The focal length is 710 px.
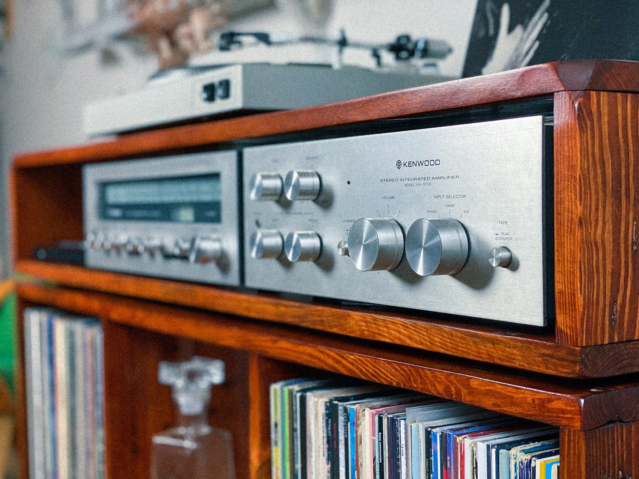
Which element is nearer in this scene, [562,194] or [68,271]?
[562,194]

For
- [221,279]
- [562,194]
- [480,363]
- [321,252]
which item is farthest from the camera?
[221,279]

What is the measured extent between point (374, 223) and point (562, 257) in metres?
0.17

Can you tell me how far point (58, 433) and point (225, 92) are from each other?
727 millimetres

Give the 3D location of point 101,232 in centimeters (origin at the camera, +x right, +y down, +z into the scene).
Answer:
(-35, -1, 115)

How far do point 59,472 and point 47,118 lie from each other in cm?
189

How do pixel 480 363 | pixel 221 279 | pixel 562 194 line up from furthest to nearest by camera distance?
pixel 221 279 → pixel 480 363 → pixel 562 194

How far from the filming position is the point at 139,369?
3.64ft

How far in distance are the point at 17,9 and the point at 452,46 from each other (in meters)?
2.51

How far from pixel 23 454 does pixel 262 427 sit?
77cm

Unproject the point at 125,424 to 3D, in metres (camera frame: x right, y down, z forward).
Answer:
(-0.30, 0.28, 1.09)

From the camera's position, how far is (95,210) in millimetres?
1171

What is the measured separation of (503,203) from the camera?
0.52 metres

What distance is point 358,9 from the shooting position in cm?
138

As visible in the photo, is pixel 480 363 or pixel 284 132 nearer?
pixel 480 363

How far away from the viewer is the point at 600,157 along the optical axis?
0.47 meters

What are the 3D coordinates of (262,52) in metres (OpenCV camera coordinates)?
(-0.08, -0.25, 0.95)

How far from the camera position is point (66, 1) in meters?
2.54

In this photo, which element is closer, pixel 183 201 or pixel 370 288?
pixel 370 288

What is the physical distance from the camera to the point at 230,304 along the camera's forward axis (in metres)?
0.83

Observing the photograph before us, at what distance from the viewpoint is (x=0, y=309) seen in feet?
6.77

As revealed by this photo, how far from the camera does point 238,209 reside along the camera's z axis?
2.75 ft

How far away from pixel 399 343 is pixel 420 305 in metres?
0.04
